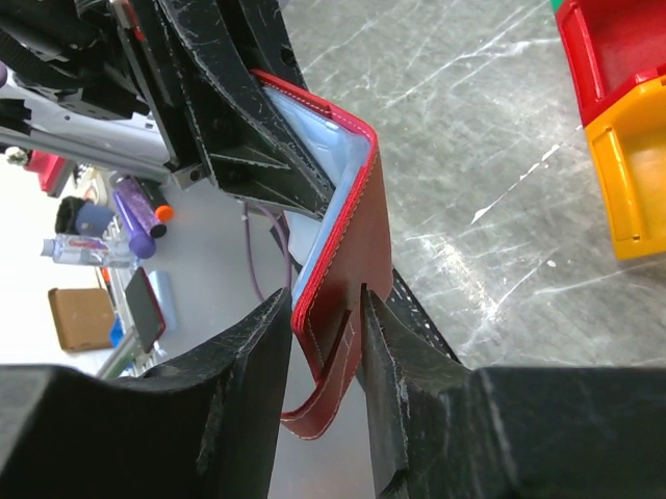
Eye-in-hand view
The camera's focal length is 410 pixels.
> Work out how far pixel (74, 212) is from the camera's viewpoint. (Unit: centimeters)
I'd say 251.5 cm.
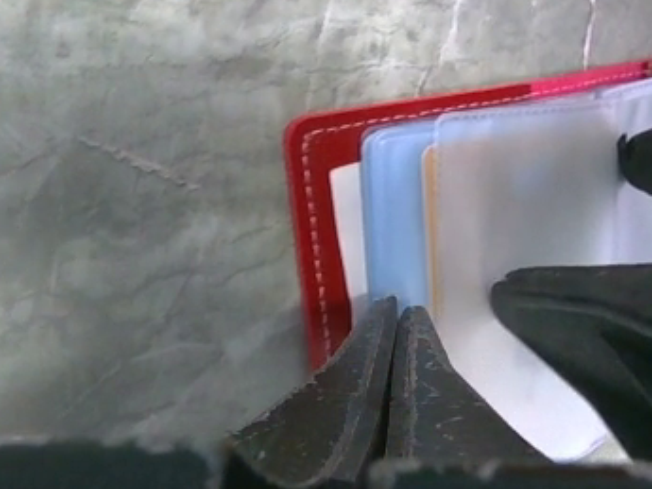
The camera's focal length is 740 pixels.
> Work out how far pixel (161, 129) is from the camera's viewpoint. (Unit: centimeters)
I'd say 12.9 cm.
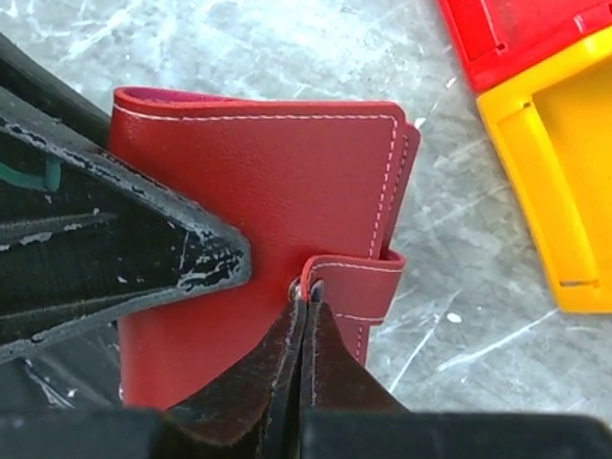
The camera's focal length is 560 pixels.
> Work out how far pixel (304, 300) is from the camera's viewpoint. (Unit: centimeters)
I'd say 14.2 cm.
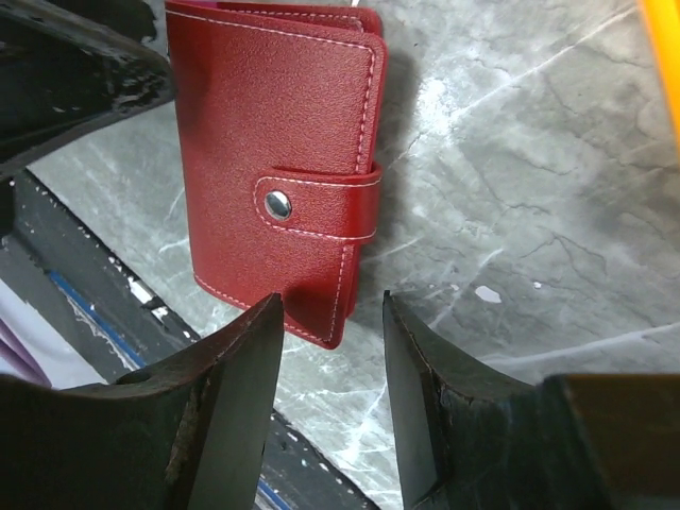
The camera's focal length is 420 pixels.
> Work out how far pixel (117, 223) is from the camera's viewpoint. (Unit: centimeters)
I'd say 22.1 cm.
